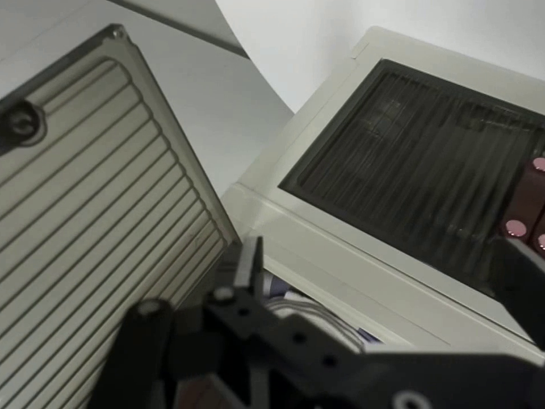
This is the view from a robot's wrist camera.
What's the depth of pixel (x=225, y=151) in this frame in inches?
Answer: about 28.0 in
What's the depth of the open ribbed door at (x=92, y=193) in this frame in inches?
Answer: about 8.9 in
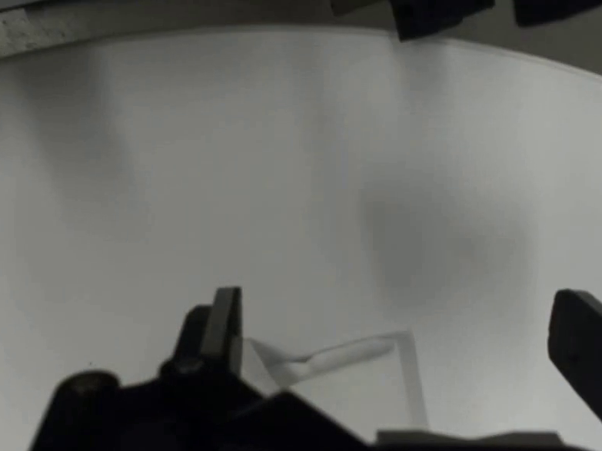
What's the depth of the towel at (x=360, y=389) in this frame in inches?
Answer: about 10.5 in
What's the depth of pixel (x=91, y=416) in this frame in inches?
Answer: about 3.8 in
